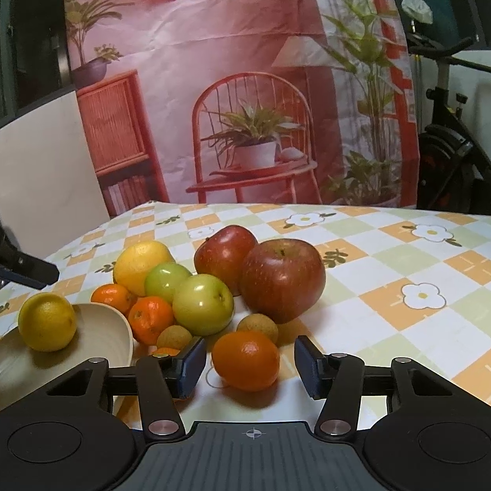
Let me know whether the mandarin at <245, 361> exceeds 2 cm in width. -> Yes.
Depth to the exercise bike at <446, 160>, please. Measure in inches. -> 37.3 in.
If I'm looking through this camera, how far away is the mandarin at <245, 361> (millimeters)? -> 144 mm.
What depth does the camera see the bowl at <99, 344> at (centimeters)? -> 22.3 cm.
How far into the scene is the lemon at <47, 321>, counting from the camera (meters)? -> 0.199 m.
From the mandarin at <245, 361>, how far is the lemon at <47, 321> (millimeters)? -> 176 mm.
